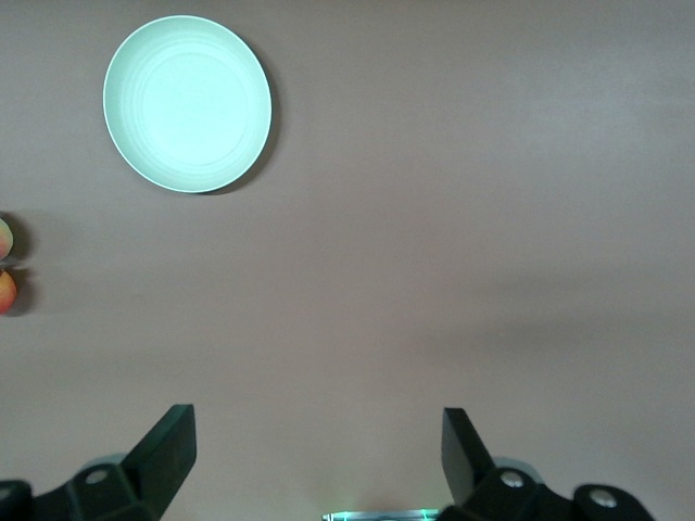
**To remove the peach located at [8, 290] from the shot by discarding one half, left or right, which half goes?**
Left

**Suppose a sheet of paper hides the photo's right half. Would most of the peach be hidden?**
No

